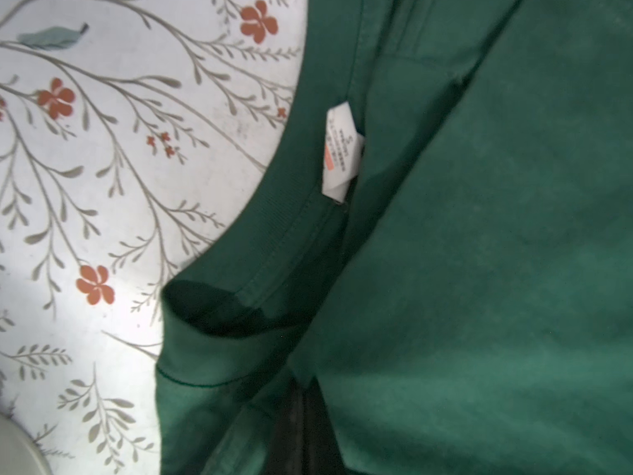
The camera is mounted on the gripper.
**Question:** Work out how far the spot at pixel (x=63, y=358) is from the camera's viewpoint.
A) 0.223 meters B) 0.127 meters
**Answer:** B

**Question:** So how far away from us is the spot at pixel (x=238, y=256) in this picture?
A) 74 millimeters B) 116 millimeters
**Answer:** B

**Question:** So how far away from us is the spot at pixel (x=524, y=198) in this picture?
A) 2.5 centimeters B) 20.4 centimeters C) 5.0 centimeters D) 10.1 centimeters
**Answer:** D

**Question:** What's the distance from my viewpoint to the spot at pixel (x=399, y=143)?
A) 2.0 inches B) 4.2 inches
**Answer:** B

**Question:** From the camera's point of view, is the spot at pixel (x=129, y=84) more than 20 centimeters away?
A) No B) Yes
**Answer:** A

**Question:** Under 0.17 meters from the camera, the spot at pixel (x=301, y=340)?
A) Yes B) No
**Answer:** A

